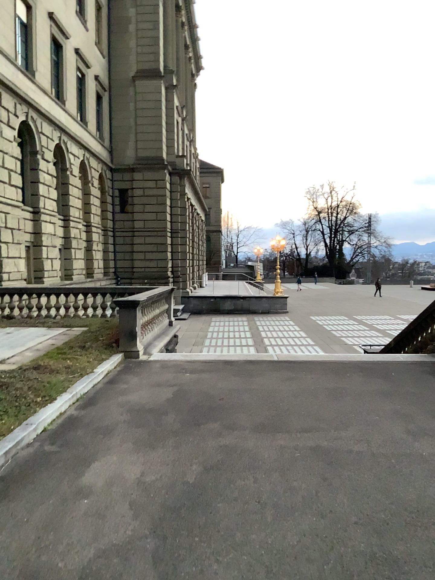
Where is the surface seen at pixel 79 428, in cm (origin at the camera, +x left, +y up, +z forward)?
(137, -144, 479)

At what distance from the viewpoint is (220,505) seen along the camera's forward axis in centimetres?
328

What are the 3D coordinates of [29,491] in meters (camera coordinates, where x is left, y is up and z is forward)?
(1.35, -1.50, 3.47)

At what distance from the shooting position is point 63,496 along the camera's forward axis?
3.40 metres

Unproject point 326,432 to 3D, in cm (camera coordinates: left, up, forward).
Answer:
(-107, -146, 470)

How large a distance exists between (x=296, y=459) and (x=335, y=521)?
0.99 metres

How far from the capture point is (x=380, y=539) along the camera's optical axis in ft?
9.49

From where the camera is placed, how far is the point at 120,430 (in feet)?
15.5

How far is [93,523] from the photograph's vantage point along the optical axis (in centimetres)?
303

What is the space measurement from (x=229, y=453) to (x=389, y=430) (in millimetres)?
1702

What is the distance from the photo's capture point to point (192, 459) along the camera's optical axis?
13.3 ft

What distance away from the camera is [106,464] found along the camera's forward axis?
3.95 meters

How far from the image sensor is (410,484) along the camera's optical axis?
363cm

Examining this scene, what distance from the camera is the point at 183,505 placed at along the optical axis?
3275mm
